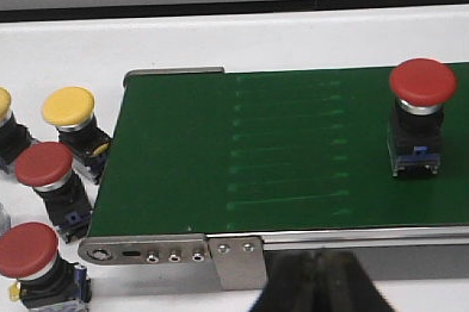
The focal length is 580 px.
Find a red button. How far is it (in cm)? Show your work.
Position in the image: (424, 82)
Endpoints: (390, 82), (456, 82)
Size in pixels = 456 - 390 = 66 px
True size ≈ 3.8 cm
Distance from the camera = focal length · true size / size in pixels = 580 · 3.8 / 66 = 33.4 cm
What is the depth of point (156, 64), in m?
0.570
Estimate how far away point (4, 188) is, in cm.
48.2
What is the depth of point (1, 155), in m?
0.463
